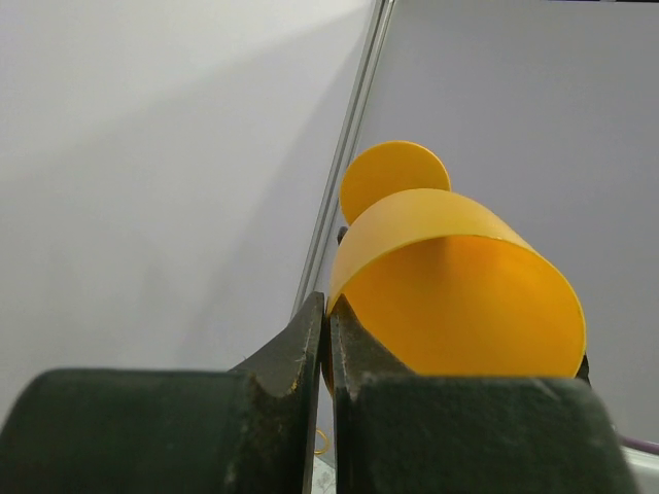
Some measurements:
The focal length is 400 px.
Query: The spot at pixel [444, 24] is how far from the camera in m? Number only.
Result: 0.736
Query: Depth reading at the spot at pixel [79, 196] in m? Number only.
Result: 0.420
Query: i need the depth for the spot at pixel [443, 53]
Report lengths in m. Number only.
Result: 0.739
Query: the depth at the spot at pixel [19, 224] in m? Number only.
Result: 0.379
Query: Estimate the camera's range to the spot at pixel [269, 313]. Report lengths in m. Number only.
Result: 0.823
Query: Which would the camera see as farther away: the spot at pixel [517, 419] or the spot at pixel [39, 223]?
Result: spot at pixel [39, 223]
